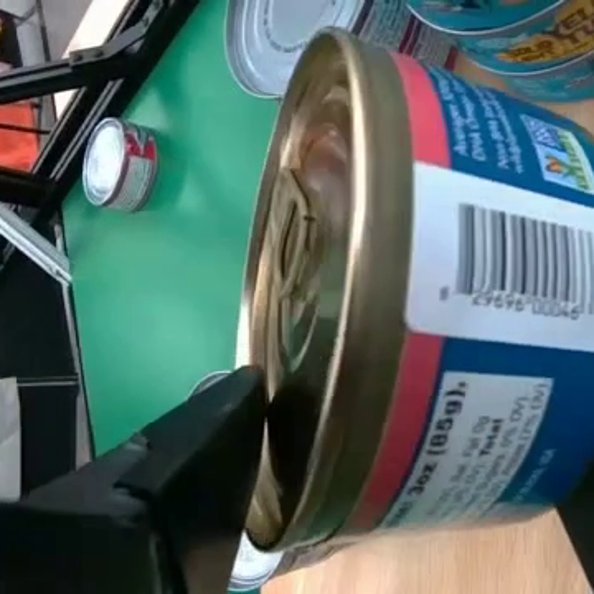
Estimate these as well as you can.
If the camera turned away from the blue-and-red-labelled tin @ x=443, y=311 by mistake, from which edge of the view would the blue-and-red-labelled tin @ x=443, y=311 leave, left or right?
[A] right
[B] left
A

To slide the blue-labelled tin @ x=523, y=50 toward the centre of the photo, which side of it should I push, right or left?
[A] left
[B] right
B

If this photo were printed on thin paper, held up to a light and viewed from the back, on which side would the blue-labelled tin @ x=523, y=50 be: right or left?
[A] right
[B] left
B

